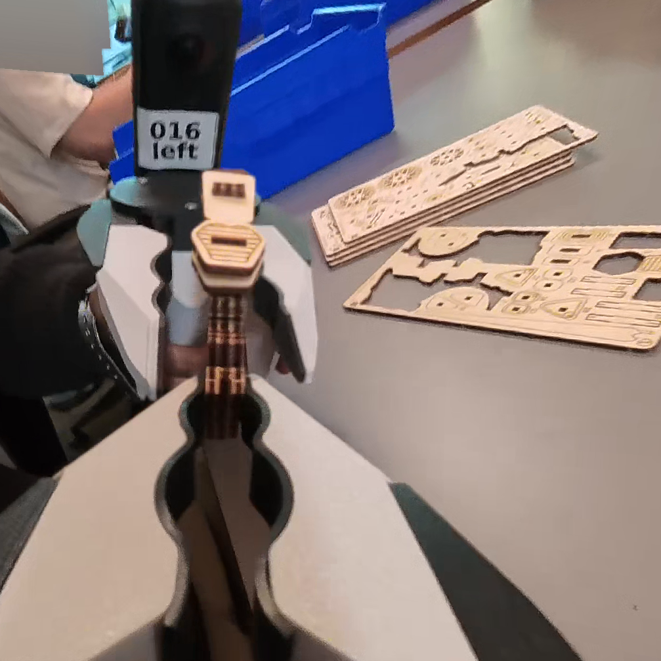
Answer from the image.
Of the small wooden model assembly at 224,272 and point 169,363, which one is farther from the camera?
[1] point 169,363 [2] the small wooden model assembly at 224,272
[1] point 169,363
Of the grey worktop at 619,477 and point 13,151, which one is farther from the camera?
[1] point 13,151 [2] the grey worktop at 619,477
[1] point 13,151
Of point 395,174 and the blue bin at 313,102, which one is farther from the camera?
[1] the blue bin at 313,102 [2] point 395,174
[1] the blue bin at 313,102
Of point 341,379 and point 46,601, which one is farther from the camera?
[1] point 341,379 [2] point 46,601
[1] point 341,379
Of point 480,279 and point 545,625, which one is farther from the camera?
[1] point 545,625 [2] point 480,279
[2] point 480,279
